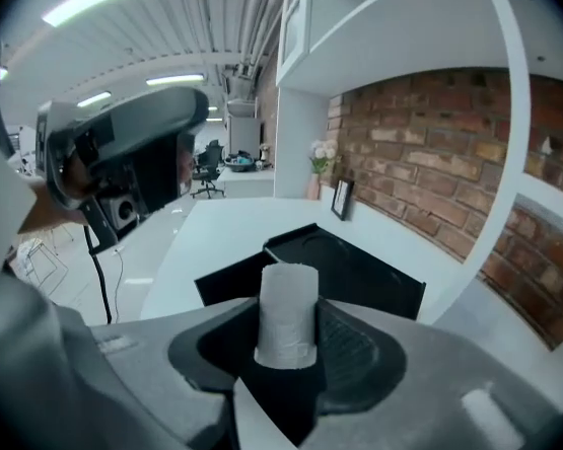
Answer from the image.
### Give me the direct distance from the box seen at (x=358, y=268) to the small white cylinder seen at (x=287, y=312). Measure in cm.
about 15.7 cm

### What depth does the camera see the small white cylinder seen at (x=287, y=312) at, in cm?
about 9.2 cm

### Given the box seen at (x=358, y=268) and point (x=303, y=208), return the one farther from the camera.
point (x=303, y=208)

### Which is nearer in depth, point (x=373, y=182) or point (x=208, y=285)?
point (x=208, y=285)

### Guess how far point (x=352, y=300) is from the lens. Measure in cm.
about 15.9 cm

